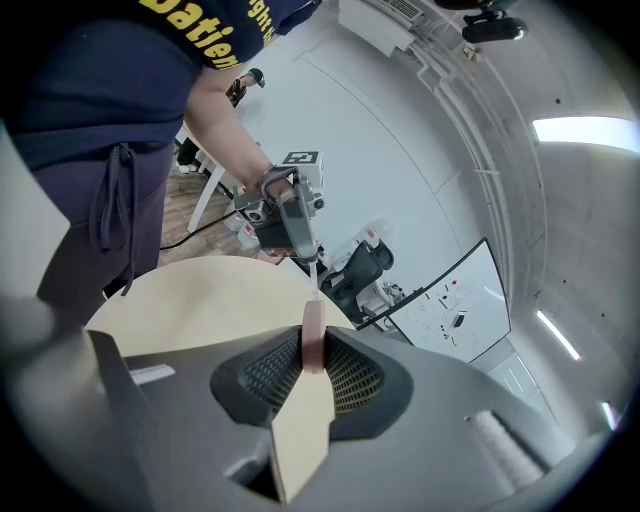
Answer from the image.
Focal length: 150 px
**For the log: distance between point (444, 151) and the pink case at (312, 345), in cm?**
259 cm.

**the depth at the pink case at (312, 345), in cm?**
9 cm.

**please estimate depth for point (403, 332)
[cm]**
100 cm.

**how far between point (360, 236) and point (418, 267)
[cm]**
114 cm.

**Please verify whether the lens is less than 31 cm from point (277, 192).**
Yes.

**Let me know the depth of point (355, 317). [cm]**
146 cm.

**So how far away from us is point (360, 236) in this picture, in cm?**
193 cm.

**Looking at this photo, what's the depth of point (413, 175), in cm?**
163 cm.

